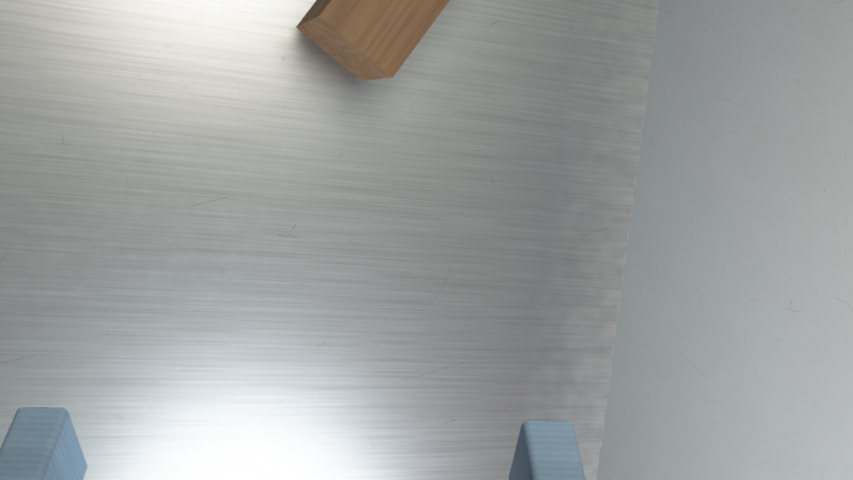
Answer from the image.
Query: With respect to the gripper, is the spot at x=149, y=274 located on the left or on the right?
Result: Left
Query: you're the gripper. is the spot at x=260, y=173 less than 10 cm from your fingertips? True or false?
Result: False
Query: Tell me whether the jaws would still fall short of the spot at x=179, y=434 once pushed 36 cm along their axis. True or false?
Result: False
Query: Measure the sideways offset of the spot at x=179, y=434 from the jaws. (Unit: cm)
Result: Left: 8.7 cm
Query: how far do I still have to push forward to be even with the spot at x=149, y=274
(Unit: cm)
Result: Approx. 20.1 cm
